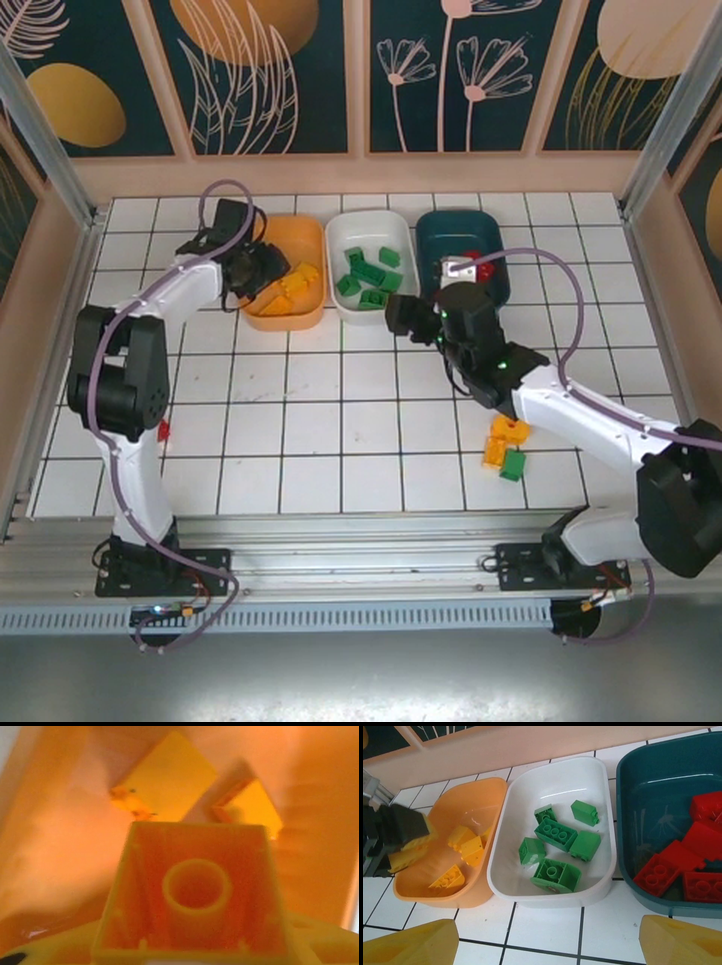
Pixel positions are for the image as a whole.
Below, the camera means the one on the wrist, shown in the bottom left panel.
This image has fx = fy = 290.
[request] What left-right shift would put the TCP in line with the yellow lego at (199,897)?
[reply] Left by 0.2 centimetres.
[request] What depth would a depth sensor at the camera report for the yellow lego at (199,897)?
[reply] 8.4 centimetres.
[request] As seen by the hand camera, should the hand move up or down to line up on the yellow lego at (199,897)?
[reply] Up.
